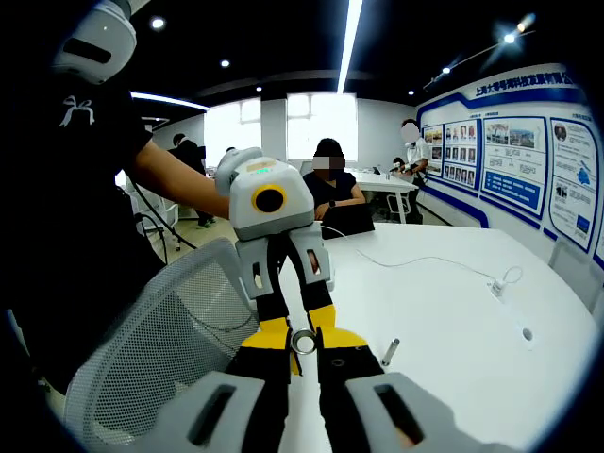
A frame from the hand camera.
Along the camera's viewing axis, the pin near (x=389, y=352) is 23.0 centimeters out.
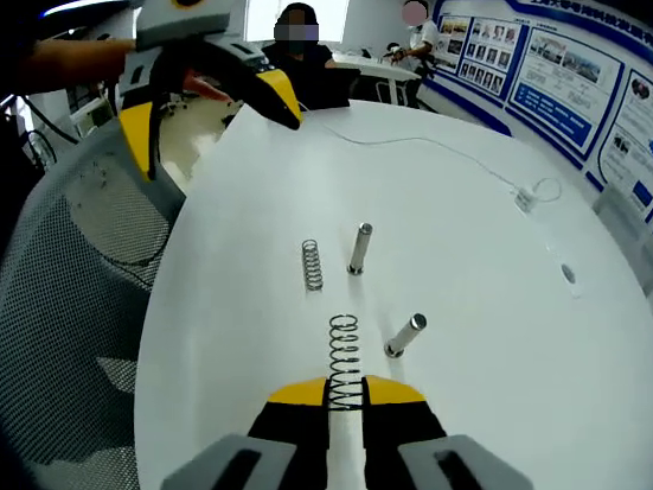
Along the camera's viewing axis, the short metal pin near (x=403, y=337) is 16.6 centimeters out.
